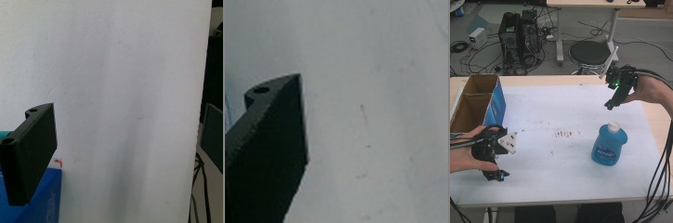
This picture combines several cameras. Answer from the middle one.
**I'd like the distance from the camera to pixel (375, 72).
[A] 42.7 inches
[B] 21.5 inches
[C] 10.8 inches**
C

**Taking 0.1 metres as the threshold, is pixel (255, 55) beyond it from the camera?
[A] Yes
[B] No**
A

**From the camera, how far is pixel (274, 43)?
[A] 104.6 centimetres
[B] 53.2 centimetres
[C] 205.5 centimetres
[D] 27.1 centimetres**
D

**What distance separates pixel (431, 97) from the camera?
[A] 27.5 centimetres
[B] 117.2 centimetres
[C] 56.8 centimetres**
A

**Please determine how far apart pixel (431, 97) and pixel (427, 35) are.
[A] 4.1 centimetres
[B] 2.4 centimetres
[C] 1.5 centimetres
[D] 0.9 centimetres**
A

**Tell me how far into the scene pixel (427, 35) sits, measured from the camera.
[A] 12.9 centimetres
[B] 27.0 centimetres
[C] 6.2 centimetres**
B

